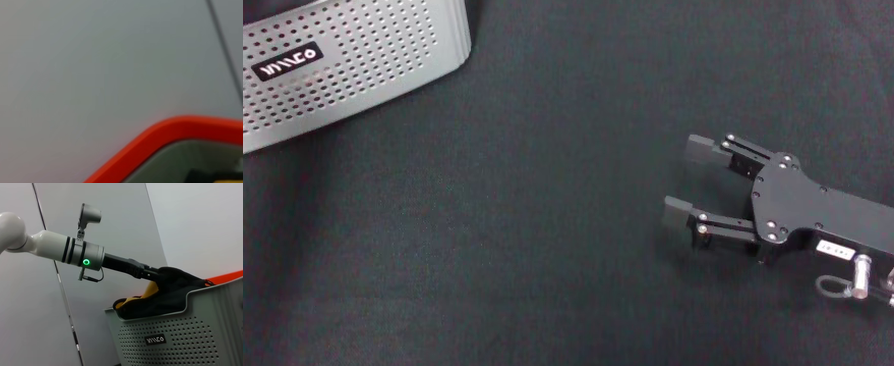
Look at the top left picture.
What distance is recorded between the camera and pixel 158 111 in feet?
1.301

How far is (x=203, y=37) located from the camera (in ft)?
1.302

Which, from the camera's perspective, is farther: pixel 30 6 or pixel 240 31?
pixel 240 31

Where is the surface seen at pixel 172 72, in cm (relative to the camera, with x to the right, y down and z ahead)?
(5.0, -1.9, 39.3)

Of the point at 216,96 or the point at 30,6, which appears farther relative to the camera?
the point at 216,96

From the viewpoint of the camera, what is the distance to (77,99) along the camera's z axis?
0.356m

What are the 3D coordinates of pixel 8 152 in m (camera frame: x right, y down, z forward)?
(-0.095, 0.051, 0.339)

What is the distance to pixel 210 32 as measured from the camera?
0.398 meters

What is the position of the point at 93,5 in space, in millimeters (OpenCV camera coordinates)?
(-24, -73, 342)

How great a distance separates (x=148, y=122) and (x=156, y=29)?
0.091 m

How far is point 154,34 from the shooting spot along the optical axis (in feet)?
1.228

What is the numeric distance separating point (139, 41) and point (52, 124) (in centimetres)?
10.9

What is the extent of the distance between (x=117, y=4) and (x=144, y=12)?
0.091ft

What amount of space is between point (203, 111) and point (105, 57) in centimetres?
12.9

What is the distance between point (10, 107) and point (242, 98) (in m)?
0.247

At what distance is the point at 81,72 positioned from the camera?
0.351 metres

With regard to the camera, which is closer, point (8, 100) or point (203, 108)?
point (8, 100)

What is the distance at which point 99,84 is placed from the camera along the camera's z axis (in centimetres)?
36.2

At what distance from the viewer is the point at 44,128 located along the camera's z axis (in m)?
0.348

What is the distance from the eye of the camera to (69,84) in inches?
13.75

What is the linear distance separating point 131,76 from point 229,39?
114 mm
